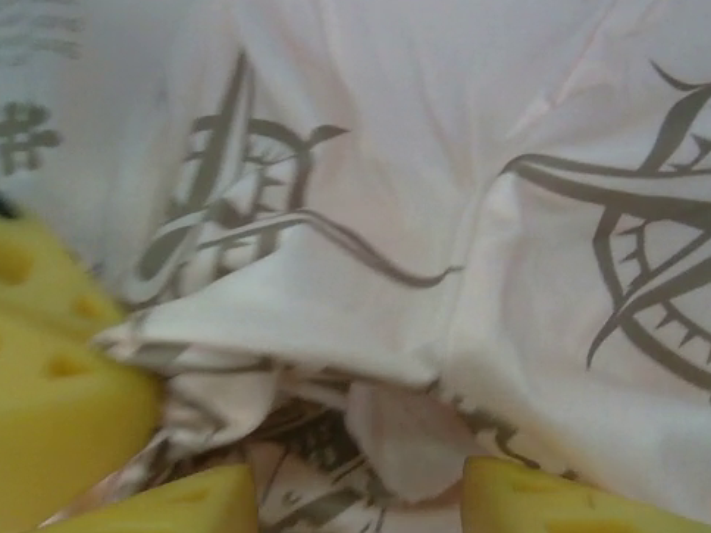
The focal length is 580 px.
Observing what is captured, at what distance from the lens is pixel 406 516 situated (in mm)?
111

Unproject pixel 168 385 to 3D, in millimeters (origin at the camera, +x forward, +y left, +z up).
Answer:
(87, 29, -18)

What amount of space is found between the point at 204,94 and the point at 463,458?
99 millimetres

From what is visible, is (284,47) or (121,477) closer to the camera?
(121,477)

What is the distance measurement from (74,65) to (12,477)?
13.0 cm

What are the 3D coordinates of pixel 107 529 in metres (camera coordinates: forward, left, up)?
(0.071, 0.031, -0.033)

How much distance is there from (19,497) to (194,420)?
0.081ft

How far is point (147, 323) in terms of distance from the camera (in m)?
0.080

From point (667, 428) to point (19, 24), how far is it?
0.643 ft

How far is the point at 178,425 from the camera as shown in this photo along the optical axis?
0.090 meters

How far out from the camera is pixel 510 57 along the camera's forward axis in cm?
11.6

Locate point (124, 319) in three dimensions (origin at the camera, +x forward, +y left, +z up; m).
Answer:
(0.091, 0.037, -0.008)

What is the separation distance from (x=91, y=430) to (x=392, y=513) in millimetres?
60

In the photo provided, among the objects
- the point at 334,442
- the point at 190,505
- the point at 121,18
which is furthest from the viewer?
the point at 121,18

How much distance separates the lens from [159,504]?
0.076 meters

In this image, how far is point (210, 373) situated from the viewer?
0.082 m

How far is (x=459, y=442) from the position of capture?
106 mm

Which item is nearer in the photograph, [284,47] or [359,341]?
[359,341]

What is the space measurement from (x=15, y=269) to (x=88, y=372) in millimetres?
25

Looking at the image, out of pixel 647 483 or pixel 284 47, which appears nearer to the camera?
pixel 647 483

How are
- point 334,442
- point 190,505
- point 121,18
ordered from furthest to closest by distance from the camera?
point 121,18 → point 334,442 → point 190,505

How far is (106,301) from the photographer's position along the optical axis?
9.1cm

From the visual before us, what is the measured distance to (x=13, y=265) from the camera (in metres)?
0.089
